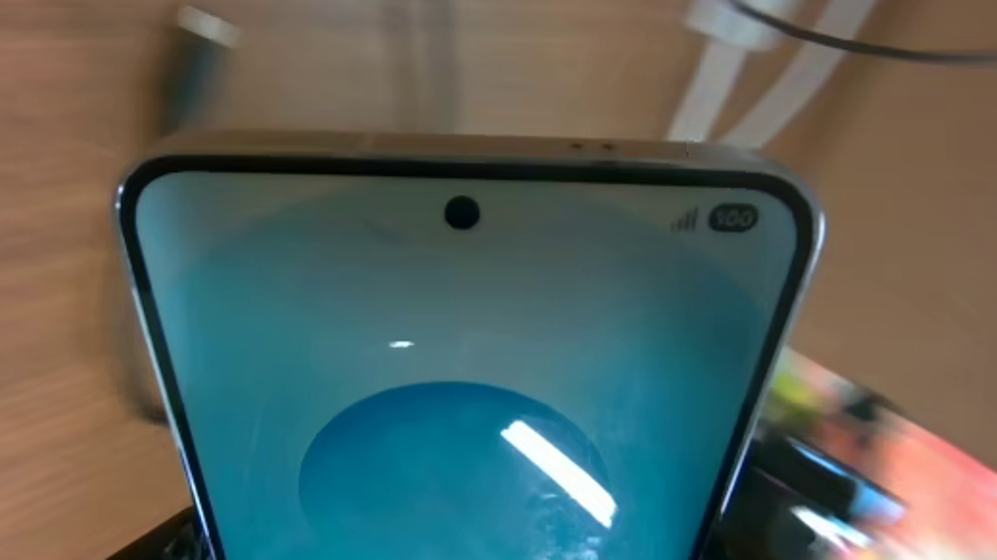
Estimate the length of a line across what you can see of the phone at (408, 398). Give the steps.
Physical size ≈ 6.5 cm
Endpoints: (165, 398), (758, 398)
Apparent size = 758 - 165 = 593 px
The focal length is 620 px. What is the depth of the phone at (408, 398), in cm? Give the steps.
Depth = focal length · physical size / apparent size = 620 · 6.5 / 593 = 6.8 cm
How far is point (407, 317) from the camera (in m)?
0.064
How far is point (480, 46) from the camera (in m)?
0.251
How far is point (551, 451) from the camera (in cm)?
7.2
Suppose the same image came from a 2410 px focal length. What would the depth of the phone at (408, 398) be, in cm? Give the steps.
Depth = focal length · physical size / apparent size = 2410 · 6.5 / 593 = 26.4 cm
